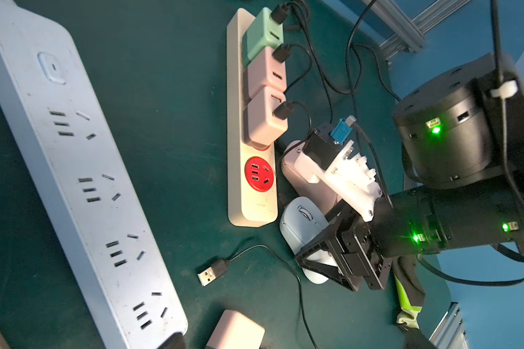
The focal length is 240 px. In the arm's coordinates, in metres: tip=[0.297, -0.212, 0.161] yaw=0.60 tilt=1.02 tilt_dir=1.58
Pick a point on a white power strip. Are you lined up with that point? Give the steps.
White power strip: at (31, 61)
Spot straight below the gripper: (187, 310)
Offset right in the picture ~ -0.115 m
Offset up in the picture ~ 0.140 m
Picture right, in the arm's axes = (cos(yaw), sin(yaw)) = (cos(0.60), sin(0.60)) = (0.825, 0.565)
Picture up, in the arm's axes = (-sin(yaw), cos(yaw)) = (-0.565, 0.825)
Move = offset right * picture right + offset up * picture up = -0.115 * (0.825, 0.565) + 0.140 * (-0.565, 0.825) = (-0.174, 0.051) m
Goal = tip + move = (0.297, -0.212) + (-0.174, 0.051) = (0.123, -0.161) m
Distance to move = sqrt((-0.174)**2 + 0.051**2) = 0.181 m
Lined up (within 0.02 m)? 0.181 >= 0.02, so no
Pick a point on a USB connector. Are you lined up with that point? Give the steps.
USB connector: at (217, 268)
Spot straight below the gripper: (187, 310)
Offset right in the picture ~ 0.030 m
Offset up in the picture ~ 0.029 m
Picture right, in the arm's axes = (cos(yaw), sin(yaw)) = (cos(0.60), sin(0.60)) = (0.825, 0.565)
Picture up, in the arm's axes = (-sin(yaw), cos(yaw)) = (-0.565, 0.825)
Move = offset right * picture right + offset up * picture up = 0.030 * (0.825, 0.565) + 0.029 * (-0.565, 0.825) = (0.008, 0.041) m
Goal = tip + move = (0.297, -0.212) + (0.008, 0.041) = (0.305, -0.171) m
Distance to move = sqrt(0.008**2 + 0.041**2) = 0.042 m
Lined up (within 0.02 m)? 0.042 >= 0.02, so no
